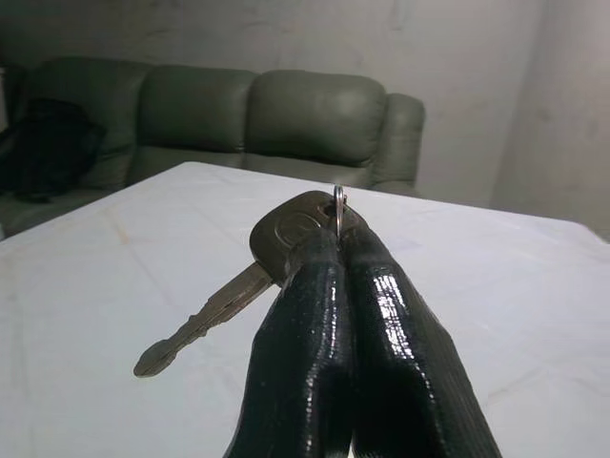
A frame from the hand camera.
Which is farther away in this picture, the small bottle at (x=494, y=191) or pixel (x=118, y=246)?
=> can't see any small bottle
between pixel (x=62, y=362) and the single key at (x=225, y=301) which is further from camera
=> pixel (x=62, y=362)
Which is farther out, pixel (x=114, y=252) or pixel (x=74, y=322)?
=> pixel (x=114, y=252)
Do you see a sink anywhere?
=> no
